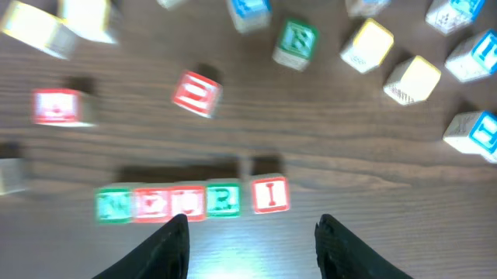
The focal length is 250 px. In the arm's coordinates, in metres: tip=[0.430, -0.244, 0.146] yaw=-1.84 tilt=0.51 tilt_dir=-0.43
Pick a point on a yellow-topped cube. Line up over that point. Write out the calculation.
Yellow-topped cube: at (415, 77)
Where the gripper would land: (235, 185)
Error right in the image ≈ 0.164 m
Error up in the image ≈ 0.100 m
Image right, in the arm's axes = (cos(yaw), sin(yaw)) = (cos(-1.84), sin(-1.84)) = (-0.266, -0.964)
Image up, in the arm's axes = (-sin(yaw), cos(yaw)) = (0.964, -0.266)
Move = error right × image right + error up × image up = 0.164 × (-0.266, -0.964) + 0.100 × (0.964, -0.266) = (0.053, -0.185) m
Target = tip + move = (0.430, -0.244) + (0.053, -0.185) = (0.483, -0.429) m
Length of the move = √(0.053² + (-0.185)²) = 0.192 m
Already lined up (within 0.02 m)? 0.192 ≥ 0.02, so no
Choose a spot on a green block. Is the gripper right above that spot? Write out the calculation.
Green block: at (112, 198)
Where the gripper would land: (235, 185)
Error right in the image ≈ -0.103 m
Error up in the image ≈ -0.012 m
Image right, in the arm's axes = (cos(yaw), sin(yaw)) = (cos(-1.84), sin(-1.84)) = (-0.266, -0.964)
Image up, in the arm's axes = (-sin(yaw), cos(yaw)) = (0.964, -0.266)
Move = error right × image right + error up × image up = -0.103 × (-0.266, -0.964) + (-0.012) × (0.964, -0.266) = (0.016, 0.102) m
Target = tip + move = (0.430, -0.244) + (0.016, 0.102) = (0.446, -0.142) m
Length of the move = √(0.016² + 0.102²) = 0.103 m
Lined up (within 0.02 m)? 0.103 ≥ 0.02, so no
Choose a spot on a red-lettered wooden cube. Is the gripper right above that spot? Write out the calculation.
Red-lettered wooden cube: at (199, 91)
Where the gripper would land: (235, 185)
Error right in the image ≈ -0.033 m
Error up in the image ≈ 0.080 m
Image right, in the arm's axes = (cos(yaw), sin(yaw)) = (cos(-1.84), sin(-1.84)) = (-0.266, -0.964)
Image up, in the arm's axes = (-sin(yaw), cos(yaw)) = (0.964, -0.266)
Move = error right × image right + error up × image up = -0.033 × (-0.266, -0.964) + 0.080 × (0.964, -0.266) = (0.086, 0.011) m
Target = tip + move = (0.430, -0.244) + (0.086, 0.011) = (0.516, -0.233) m
Length of the move = √(0.086² + 0.011²) = 0.087 m
Lined up (within 0.02 m)? 0.087 ≥ 0.02, so no
